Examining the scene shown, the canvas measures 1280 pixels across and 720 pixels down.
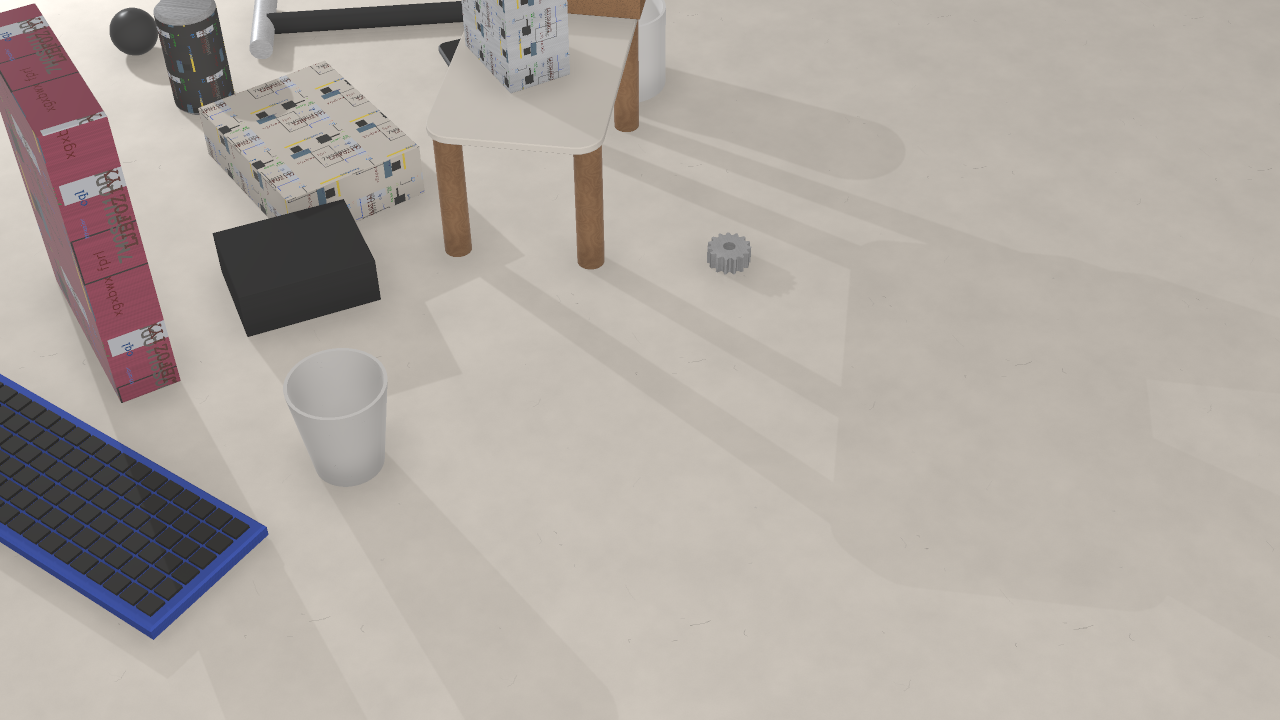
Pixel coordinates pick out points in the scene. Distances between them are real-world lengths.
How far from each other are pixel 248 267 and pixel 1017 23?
96.7cm

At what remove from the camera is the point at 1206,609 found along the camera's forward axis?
128.5 centimetres

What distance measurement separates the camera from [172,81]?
5.794 feet

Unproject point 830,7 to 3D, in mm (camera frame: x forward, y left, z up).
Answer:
(1949, -231, 427)

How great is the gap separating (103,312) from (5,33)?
249 mm

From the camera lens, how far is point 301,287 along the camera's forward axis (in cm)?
151.0

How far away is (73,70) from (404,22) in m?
0.63

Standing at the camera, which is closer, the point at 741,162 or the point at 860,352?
the point at 860,352

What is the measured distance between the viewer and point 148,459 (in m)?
1.39

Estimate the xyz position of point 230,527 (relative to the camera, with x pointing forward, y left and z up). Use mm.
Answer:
(1329, 338, -138)

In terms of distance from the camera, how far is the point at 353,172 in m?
1.61

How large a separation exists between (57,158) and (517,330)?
44.8 centimetres

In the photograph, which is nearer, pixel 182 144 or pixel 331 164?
pixel 331 164

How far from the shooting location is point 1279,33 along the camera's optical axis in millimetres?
1903

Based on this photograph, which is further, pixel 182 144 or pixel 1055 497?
pixel 182 144

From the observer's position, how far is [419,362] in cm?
149.7

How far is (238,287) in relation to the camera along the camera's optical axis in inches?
58.96
